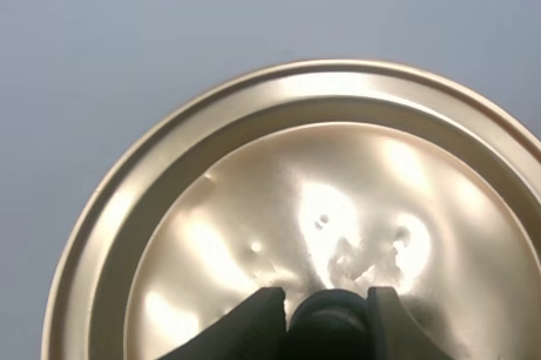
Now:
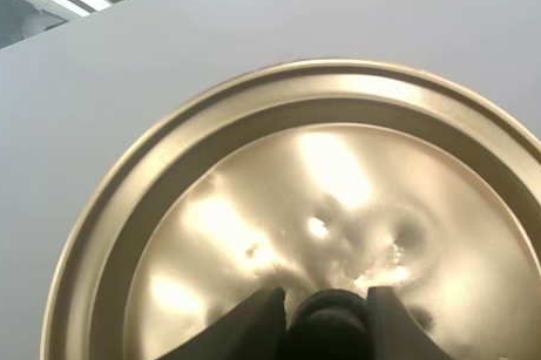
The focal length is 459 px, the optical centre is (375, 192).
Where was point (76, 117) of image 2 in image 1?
out of view
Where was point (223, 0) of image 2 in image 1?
out of view
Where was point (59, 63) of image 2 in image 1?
out of view
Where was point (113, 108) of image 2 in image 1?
out of view
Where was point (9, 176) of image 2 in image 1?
out of view
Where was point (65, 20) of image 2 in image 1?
out of view
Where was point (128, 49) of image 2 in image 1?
out of view
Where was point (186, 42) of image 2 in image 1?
out of view
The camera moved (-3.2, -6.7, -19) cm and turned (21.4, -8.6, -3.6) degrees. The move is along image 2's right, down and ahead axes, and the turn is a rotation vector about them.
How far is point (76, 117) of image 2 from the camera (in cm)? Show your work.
Same point in image 1: out of view, so can't triangulate
Estimated depth: about 40.8 cm
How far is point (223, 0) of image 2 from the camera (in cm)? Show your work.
Same point in image 1: out of view, so can't triangulate
Estimated depth: about 41.8 cm
